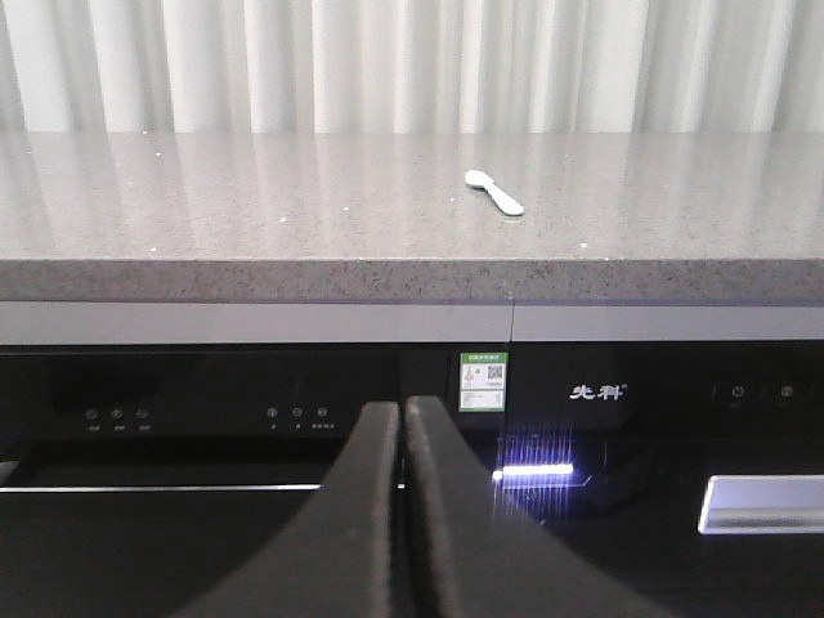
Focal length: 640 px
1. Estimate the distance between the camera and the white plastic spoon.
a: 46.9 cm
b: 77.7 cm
b
